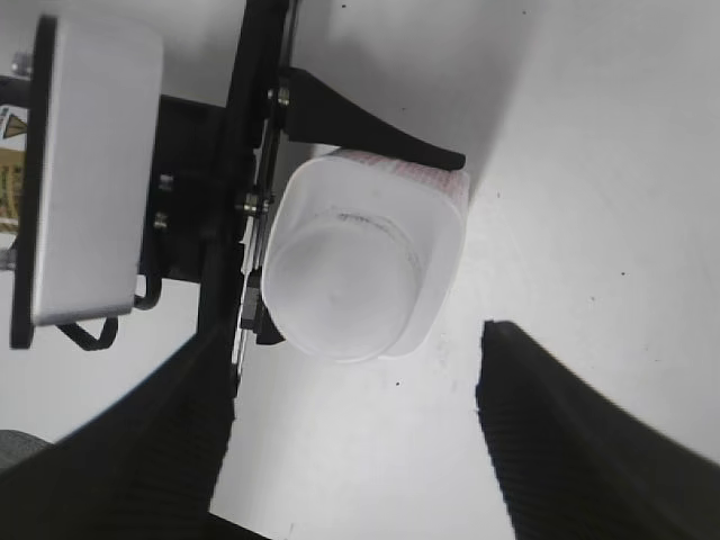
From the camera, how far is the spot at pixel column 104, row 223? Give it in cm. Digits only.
12.6
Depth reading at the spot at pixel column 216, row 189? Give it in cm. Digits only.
17.4
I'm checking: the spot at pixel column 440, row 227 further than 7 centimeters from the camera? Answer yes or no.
yes
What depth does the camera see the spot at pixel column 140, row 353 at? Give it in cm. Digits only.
30.9
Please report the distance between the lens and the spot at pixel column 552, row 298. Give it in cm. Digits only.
25.3
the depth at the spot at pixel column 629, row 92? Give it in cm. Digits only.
22.4
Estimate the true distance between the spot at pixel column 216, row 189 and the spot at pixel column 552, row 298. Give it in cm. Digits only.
16.0
